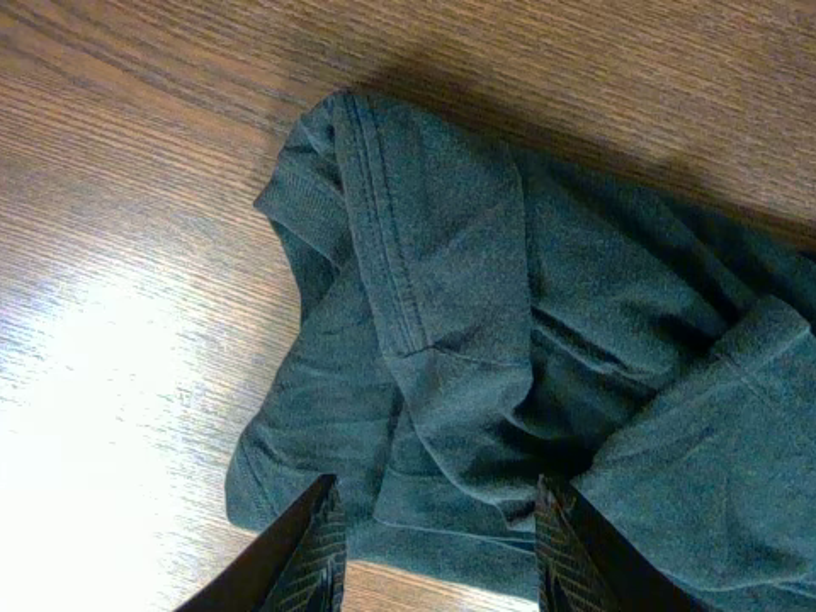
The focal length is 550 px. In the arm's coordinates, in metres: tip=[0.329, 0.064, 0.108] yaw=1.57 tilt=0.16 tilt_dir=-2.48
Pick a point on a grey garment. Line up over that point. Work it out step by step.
Grey garment: pixel (561, 330)
Spot straight below the gripper: (468, 331)
Gap right in the image ≈ 0.029 m
Gap up in the image ≈ -0.003 m
Image right, in the arm's axes = (cos(yaw), sin(yaw)) = (cos(1.57), sin(1.57)) = (0.001, 1.000)
Image up, in the arm's axes = (-sin(yaw), cos(yaw)) = (-1.000, 0.001)
Move = gap right · image right + gap up · image up = 0.029 · (0.001, 1.000) + (-0.003) · (-1.000, 0.001) = (0.003, 0.029) m
New position = tip + move = (0.329, 0.064) + (0.003, 0.029) = (0.332, 0.093) m
Length of the move = √(0.003² + 0.029²) = 0.029 m
Lined up before the move (within 0.02 m)? 0.029 ≥ 0.02, so no
